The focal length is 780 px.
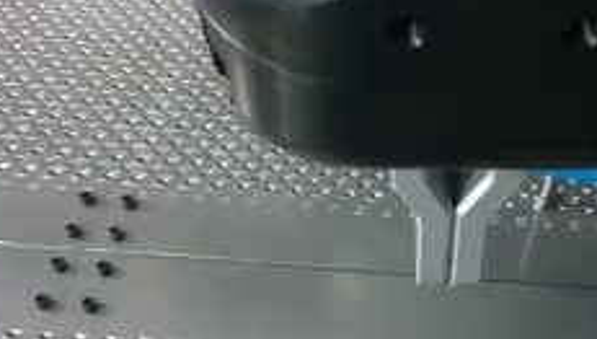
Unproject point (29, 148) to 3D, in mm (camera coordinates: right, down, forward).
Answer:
(-203, -15, 633)

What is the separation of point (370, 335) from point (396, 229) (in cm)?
9.3

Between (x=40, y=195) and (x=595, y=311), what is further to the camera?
(x=40, y=195)

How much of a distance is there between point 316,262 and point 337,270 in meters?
0.016

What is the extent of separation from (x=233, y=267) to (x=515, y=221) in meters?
0.207

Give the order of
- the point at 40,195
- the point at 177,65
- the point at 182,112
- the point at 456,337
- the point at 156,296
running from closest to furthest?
the point at 456,337, the point at 156,296, the point at 40,195, the point at 182,112, the point at 177,65

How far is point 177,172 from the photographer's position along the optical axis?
61.1 cm

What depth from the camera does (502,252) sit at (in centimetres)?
54.6

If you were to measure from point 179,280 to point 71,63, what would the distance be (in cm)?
25.7

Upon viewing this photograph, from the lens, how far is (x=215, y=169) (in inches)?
24.10

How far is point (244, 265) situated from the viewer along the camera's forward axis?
0.546m

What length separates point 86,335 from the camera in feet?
1.684

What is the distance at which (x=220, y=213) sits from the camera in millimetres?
580

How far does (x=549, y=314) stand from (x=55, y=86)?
1.433ft

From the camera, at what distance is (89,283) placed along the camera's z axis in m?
0.541

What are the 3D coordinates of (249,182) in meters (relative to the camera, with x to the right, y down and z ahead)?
(-0.037, 0.010, 0.601)

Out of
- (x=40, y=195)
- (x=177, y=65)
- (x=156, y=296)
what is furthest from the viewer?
(x=177, y=65)

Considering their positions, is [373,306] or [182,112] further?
[182,112]

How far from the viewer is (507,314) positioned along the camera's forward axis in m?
0.508

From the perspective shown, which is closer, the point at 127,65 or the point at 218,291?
the point at 218,291

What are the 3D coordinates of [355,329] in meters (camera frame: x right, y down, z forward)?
(0.037, 0.105, 0.506)

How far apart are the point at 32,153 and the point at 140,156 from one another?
0.264 feet

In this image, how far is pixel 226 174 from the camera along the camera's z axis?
0.607 m
